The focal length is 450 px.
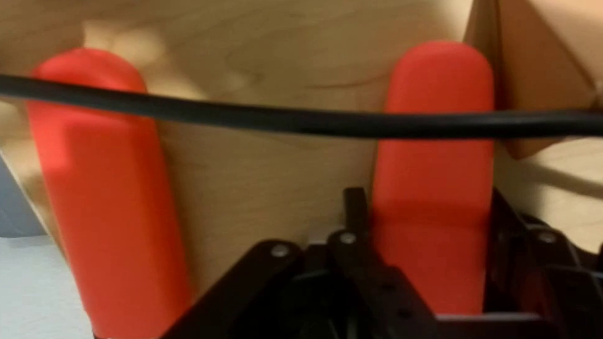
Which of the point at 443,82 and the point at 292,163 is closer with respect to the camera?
the point at 443,82

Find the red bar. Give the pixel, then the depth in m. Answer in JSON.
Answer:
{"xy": [434, 179], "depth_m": 0.145}

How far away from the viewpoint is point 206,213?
0.190m

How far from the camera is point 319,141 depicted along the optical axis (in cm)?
17.3

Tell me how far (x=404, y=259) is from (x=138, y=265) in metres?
0.099

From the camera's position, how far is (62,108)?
0.149 metres

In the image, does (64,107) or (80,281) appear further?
(80,281)

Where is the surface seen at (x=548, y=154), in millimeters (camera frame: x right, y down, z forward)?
(97, -6, 170)

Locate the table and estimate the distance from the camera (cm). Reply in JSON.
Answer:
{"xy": [276, 43], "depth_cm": 15.6}

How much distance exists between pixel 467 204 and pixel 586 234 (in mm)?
84

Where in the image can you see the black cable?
(289, 120)

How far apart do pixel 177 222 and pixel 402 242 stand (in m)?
0.095

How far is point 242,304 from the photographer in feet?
0.322

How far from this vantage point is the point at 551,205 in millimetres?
181

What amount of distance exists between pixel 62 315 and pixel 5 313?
10.8cm

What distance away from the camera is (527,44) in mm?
123

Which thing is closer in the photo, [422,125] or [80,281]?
[422,125]

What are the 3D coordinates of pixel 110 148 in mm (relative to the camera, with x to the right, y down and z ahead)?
(-62, -7, 155)

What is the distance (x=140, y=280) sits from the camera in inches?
6.99

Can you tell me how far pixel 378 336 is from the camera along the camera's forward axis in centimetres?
8.4
